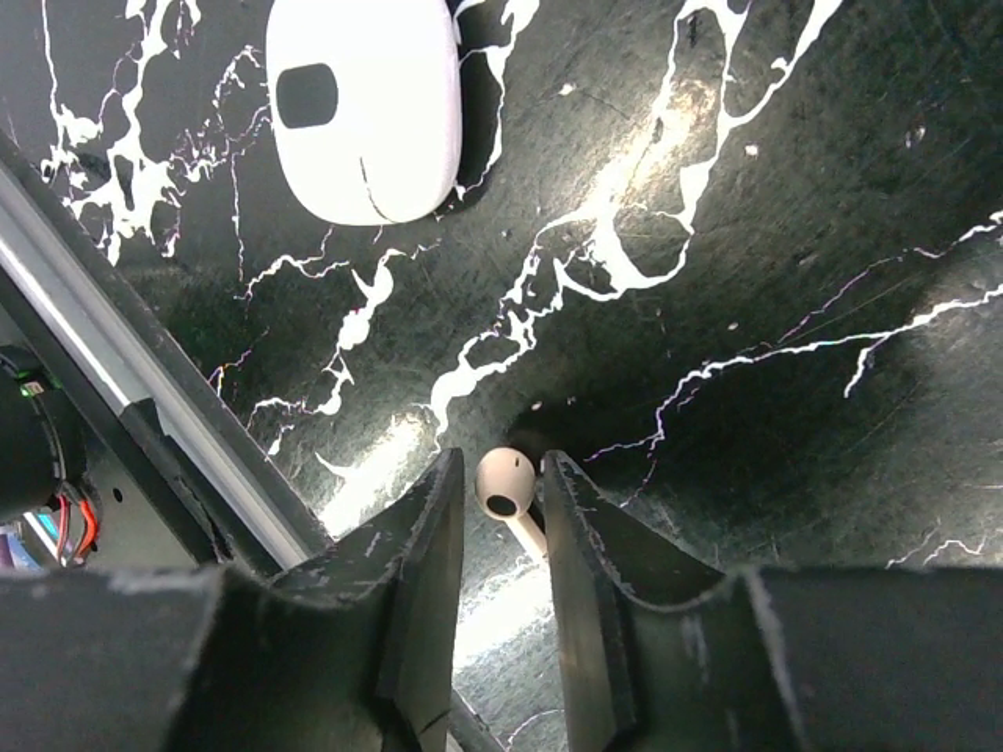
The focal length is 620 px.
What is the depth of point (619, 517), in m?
0.099
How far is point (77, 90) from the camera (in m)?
0.199
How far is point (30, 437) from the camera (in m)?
0.222
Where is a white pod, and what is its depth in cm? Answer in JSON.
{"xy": [506, 473], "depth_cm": 14.7}
